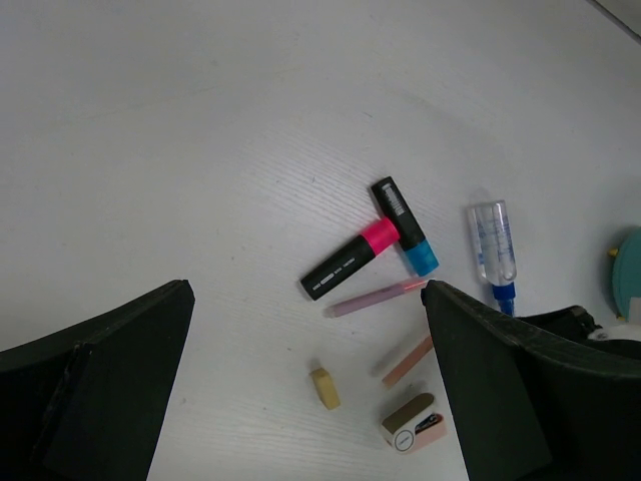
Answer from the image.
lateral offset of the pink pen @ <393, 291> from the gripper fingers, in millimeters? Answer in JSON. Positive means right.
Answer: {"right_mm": 76}
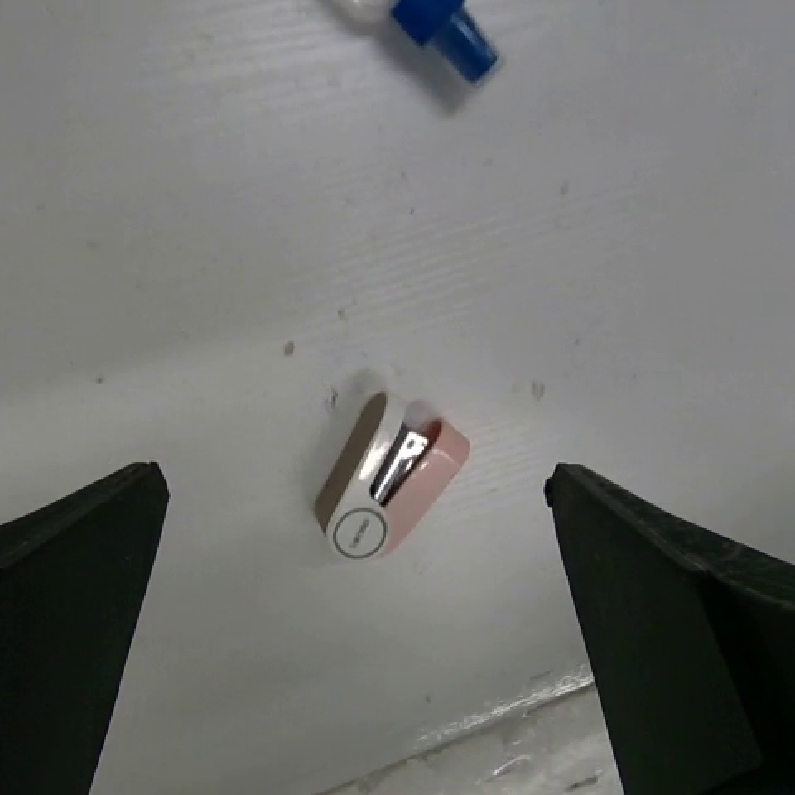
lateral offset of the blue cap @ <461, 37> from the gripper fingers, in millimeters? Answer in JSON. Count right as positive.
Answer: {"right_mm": 33}
